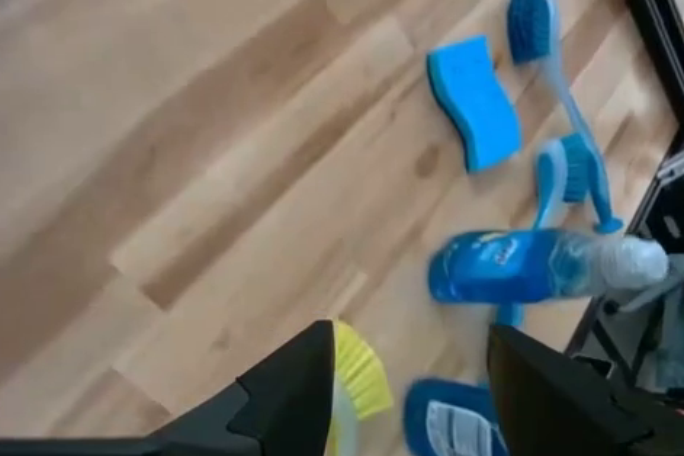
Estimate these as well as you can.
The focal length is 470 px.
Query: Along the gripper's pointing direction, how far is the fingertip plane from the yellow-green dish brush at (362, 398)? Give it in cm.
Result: 16.9 cm more.
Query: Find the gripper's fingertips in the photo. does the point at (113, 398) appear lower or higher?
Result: The point at (113, 398) is lower in the photo.
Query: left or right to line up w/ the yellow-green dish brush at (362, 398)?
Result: From what I can see, left.
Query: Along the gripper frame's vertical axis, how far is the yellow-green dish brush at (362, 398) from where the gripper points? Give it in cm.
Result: Shift 13.6 cm down.
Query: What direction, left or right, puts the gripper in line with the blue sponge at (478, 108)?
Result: The blue sponge at (478, 108)? right.
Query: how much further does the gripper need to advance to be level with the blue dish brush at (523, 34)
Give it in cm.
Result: 39.3 cm.
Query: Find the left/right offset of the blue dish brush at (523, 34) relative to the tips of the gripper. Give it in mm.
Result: Probably 127 mm right.
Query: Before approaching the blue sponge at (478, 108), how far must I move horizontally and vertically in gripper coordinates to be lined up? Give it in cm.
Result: Move the gripper 7.6 cm right and 4.5 cm up.
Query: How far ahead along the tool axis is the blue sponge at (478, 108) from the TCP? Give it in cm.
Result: The blue sponge at (478, 108) is 32.7 cm ahead.
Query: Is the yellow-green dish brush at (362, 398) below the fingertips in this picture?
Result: Yes.
